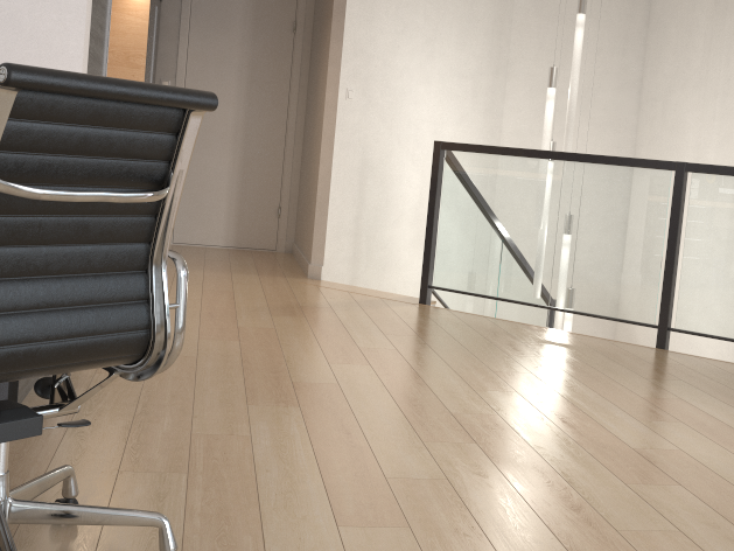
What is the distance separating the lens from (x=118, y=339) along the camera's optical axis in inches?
81.3

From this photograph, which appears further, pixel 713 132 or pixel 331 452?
pixel 713 132

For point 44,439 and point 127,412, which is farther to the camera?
point 127,412

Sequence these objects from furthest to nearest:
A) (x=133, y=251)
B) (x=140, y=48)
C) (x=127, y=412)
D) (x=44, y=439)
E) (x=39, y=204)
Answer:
(x=140, y=48), (x=127, y=412), (x=44, y=439), (x=133, y=251), (x=39, y=204)

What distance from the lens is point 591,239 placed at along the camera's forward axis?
18.7 ft

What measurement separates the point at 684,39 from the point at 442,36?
1.98m

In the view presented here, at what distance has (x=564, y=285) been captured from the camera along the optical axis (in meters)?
5.80

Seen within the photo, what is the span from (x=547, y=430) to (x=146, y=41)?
4.57 m

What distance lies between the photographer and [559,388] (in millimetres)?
4284

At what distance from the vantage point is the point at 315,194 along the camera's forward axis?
715 centimetres

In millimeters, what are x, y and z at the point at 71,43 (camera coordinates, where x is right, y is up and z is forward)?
(-1064, 839, 3788)

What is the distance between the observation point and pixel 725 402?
4.27 m

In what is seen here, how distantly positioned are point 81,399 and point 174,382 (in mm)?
1669

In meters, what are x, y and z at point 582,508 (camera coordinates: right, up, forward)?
(0.59, -0.63, 2.80)

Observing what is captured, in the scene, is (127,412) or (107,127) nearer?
(107,127)

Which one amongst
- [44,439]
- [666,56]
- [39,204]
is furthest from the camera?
[666,56]

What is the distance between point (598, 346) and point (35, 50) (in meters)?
3.12

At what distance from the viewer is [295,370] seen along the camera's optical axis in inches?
166

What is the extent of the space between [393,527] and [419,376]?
175 cm

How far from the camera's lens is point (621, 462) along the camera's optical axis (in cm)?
326

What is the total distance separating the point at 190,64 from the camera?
8.29m

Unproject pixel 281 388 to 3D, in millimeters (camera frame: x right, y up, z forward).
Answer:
(-313, -416, 3899)

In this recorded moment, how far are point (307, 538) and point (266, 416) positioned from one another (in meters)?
1.07
